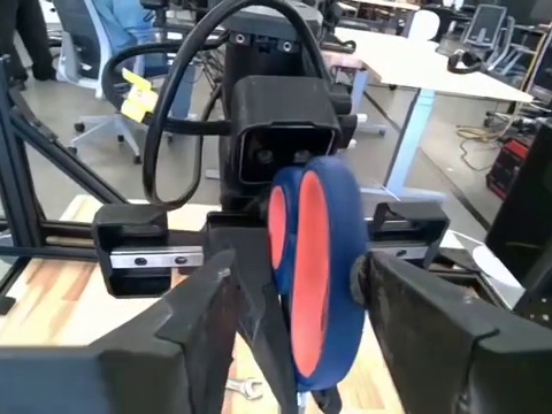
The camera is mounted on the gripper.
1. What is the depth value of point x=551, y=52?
Point x=551, y=52 sits about 2.95 meters away.
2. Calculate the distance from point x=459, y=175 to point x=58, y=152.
Somewhere around 2.63 meters.
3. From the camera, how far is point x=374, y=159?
It's about 2.66 meters away.
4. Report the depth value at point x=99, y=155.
2.25 meters, roughly.
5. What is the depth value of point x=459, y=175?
Estimated at 2.60 meters.
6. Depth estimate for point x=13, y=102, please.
Somewhere near 0.43 meters.
